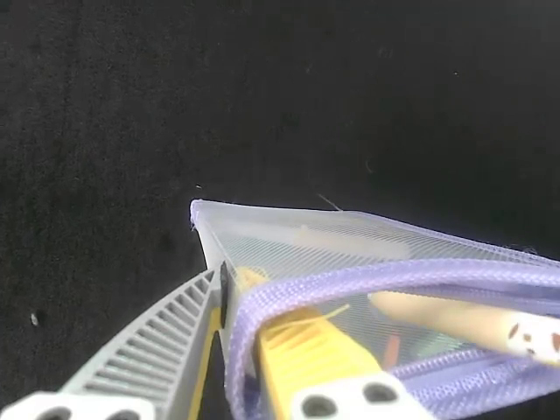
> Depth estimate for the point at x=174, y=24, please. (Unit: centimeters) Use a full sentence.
Seen from the camera, the point at x=174, y=24 lies at a depth of 35.4 centimeters.
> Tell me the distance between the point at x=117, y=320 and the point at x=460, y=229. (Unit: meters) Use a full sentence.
The point at x=460, y=229 lies at a distance from the point at x=117, y=320 of about 0.280 meters.
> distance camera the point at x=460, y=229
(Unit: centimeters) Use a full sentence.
Relative to the camera, the point at x=460, y=229 sits at a depth of 32.8 centimeters.
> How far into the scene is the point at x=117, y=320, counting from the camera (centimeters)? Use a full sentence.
The camera is separated from the point at x=117, y=320 by 29.4 centimeters.
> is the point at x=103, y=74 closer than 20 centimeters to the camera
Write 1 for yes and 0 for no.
0
